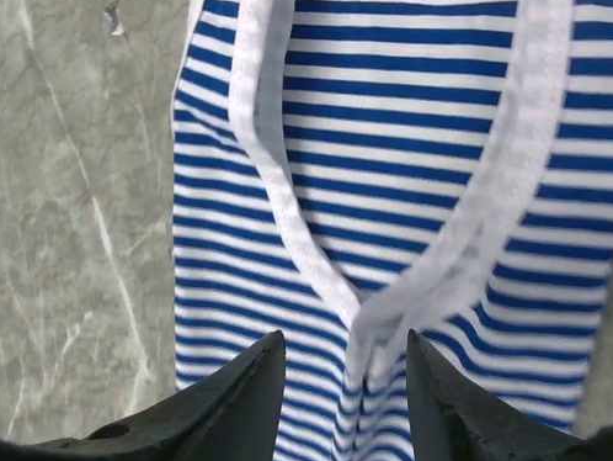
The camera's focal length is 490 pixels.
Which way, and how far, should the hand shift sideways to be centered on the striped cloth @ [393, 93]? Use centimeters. Right by 1.7 cm
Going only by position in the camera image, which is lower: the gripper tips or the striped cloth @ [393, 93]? The gripper tips
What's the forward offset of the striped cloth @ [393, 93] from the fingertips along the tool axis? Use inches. 3.4 in
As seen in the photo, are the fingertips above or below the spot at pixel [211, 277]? Below
